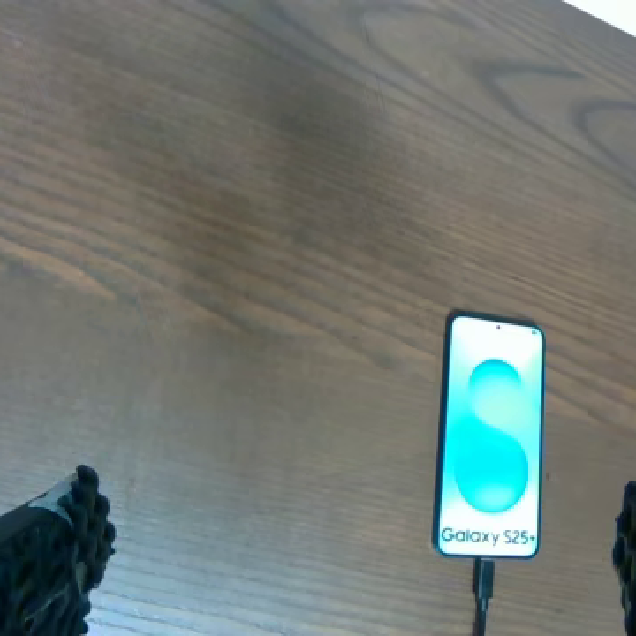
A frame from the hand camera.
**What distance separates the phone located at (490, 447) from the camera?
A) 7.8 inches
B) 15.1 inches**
B

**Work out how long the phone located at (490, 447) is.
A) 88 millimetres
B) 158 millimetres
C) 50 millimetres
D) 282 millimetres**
B

